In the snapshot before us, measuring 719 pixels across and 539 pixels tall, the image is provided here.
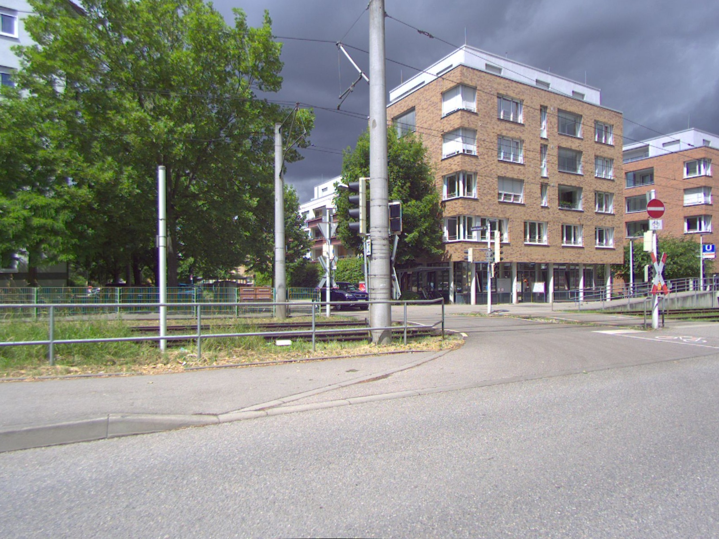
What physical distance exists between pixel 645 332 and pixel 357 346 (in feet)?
27.8

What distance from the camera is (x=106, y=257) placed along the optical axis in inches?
2411

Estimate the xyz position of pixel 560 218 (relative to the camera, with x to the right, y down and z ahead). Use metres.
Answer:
(15.36, -3.80, 34.80)

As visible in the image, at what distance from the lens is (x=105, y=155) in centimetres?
1521

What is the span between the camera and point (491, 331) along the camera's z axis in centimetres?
1157

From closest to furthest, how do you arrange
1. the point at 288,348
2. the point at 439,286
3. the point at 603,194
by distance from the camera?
the point at 288,348 → the point at 439,286 → the point at 603,194

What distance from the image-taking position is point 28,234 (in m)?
14.9

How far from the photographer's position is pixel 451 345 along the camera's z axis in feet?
29.7

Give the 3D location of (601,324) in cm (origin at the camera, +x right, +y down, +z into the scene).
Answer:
(721, 158, 1361)

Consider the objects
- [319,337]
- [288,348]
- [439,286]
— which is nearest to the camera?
[288,348]

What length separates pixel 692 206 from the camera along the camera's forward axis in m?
47.3

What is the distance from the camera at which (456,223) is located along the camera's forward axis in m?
31.7

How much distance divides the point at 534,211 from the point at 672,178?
85.8 ft

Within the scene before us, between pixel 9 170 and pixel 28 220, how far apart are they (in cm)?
191

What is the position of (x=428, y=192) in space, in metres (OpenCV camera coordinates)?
(4.17, -4.53, 27.48)

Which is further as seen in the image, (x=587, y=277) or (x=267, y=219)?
(x=587, y=277)

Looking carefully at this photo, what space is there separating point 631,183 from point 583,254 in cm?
2215

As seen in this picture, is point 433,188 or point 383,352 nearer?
point 383,352

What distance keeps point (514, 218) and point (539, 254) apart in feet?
11.8

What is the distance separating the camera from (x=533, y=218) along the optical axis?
3358 cm

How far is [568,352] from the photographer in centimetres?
863

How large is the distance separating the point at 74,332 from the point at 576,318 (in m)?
15.5

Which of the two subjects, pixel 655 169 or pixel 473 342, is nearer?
pixel 473 342
